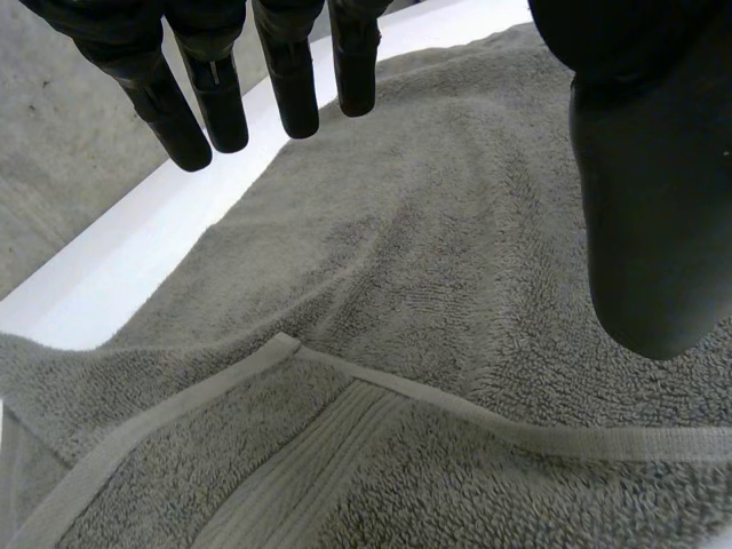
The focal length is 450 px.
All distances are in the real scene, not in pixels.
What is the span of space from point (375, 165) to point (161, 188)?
15.95 inches

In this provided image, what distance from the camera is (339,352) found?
211 millimetres

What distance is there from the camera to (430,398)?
17.5 cm

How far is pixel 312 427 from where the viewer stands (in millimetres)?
180

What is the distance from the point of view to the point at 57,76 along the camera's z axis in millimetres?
597

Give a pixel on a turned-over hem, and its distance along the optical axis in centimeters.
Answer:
(343, 372), 19.9 centimeters

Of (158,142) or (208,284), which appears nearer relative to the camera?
(208,284)

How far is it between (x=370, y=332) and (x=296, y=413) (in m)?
0.05

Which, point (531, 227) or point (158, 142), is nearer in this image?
point (531, 227)

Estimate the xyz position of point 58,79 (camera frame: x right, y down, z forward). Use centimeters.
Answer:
(-41.5, -26.8, 59.9)

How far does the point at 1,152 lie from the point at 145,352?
1.622 feet

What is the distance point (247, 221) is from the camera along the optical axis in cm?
37.8

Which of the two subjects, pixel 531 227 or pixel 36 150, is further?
pixel 36 150

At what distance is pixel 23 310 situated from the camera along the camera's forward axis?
507mm

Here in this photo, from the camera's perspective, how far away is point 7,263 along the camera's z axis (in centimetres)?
56.1

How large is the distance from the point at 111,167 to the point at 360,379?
0.63 m

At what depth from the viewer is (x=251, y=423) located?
188 millimetres

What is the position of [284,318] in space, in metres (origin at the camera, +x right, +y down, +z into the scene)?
(-0.045, 0.022, 0.245)
